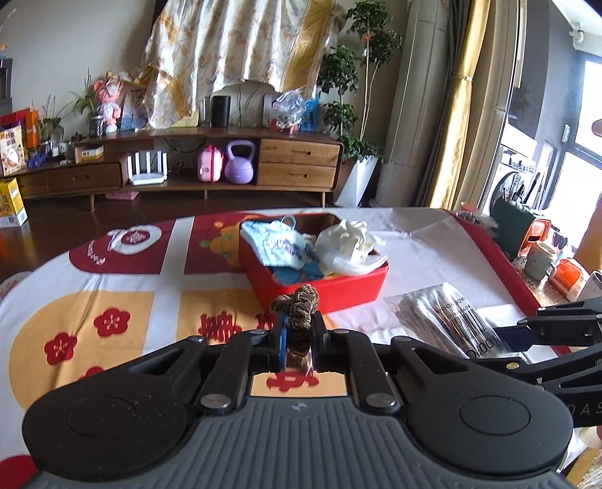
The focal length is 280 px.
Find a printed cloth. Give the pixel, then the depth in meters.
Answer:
(278, 246), 0.383 meters

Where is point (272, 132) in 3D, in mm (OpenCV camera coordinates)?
(-151, -716, 1610)

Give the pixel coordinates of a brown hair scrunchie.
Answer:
(297, 305)

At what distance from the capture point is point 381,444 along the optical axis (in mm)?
47

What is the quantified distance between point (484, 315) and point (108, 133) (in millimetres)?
2010

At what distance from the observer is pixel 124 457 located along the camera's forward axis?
0.128ft

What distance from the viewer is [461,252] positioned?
0.555 m

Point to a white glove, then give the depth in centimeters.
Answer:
[348, 245], 37.6 centimeters

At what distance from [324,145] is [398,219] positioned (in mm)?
1101

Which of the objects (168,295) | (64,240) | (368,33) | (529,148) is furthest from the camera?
(529,148)

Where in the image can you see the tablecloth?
(124, 271)

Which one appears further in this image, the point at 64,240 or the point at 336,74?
the point at 336,74

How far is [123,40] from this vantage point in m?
1.169

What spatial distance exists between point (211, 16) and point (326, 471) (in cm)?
195.7

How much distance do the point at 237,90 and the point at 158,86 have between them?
0.530 m

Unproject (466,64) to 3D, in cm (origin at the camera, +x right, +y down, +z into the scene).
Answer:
(105.0, -115.8, 122.3)

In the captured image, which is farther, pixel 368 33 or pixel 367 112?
pixel 367 112

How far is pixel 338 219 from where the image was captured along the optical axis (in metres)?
0.505

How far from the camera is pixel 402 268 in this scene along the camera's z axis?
0.509 metres

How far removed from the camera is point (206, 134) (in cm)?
144.9

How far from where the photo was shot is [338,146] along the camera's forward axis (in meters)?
1.652
